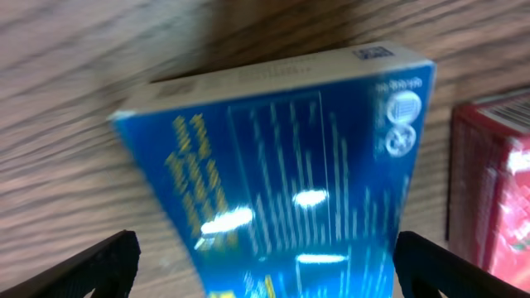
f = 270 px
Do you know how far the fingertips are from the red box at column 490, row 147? 8.4cm
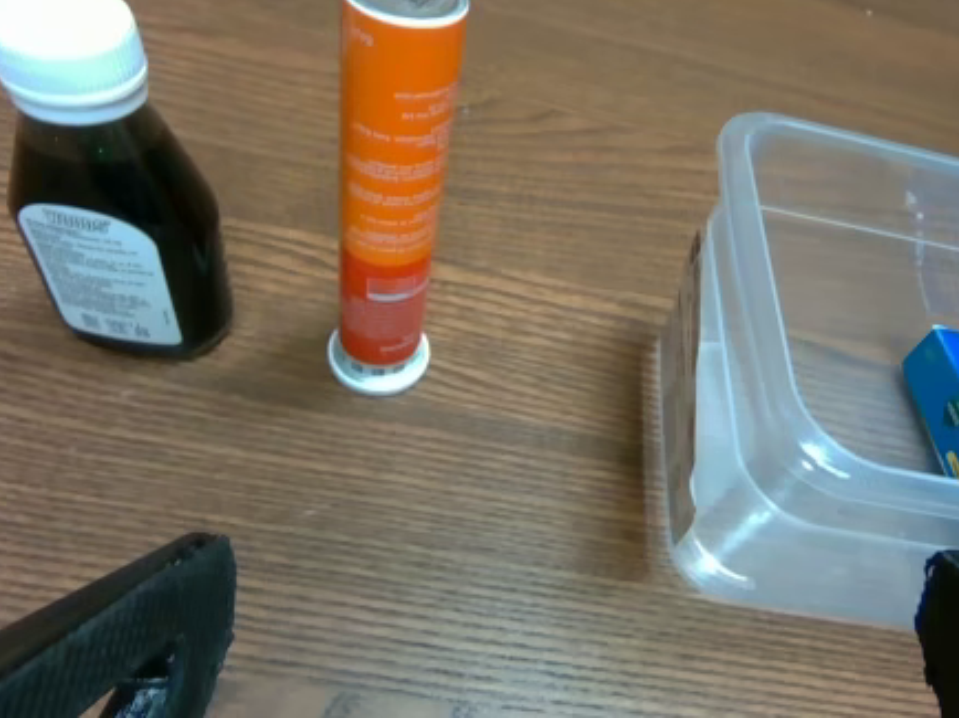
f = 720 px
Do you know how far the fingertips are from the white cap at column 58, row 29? 16.2cm
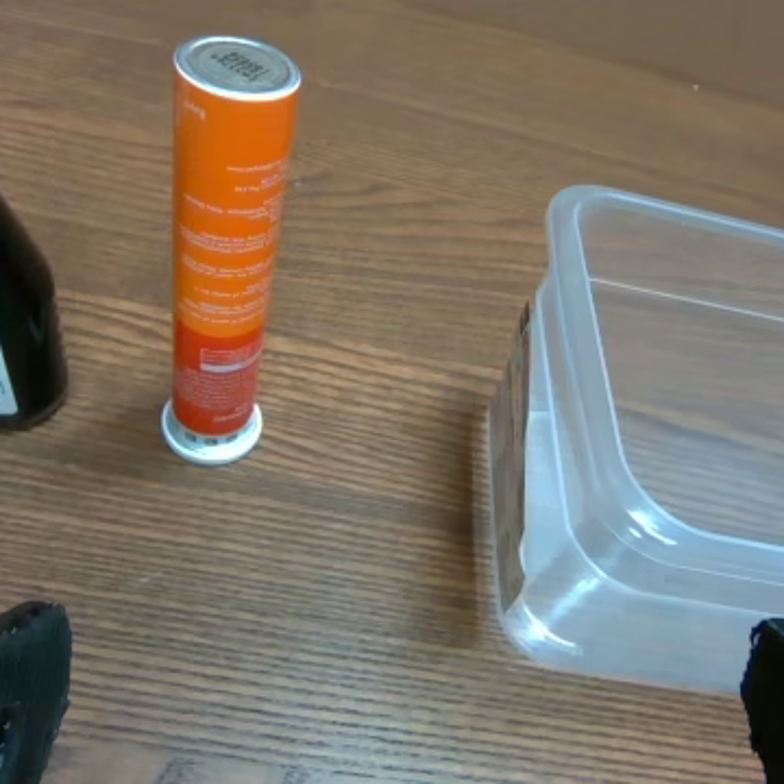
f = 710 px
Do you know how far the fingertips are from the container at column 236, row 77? 12.0cm
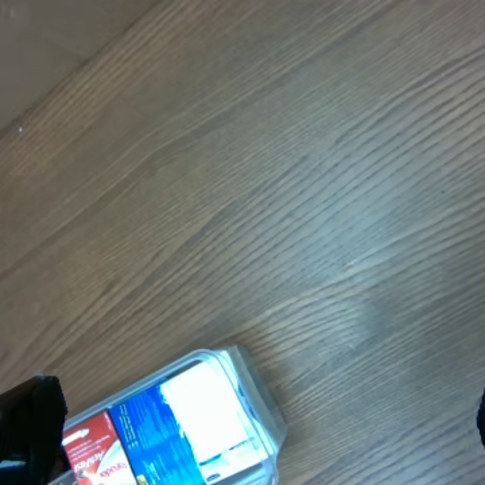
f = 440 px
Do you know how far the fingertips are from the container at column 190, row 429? 37.7cm
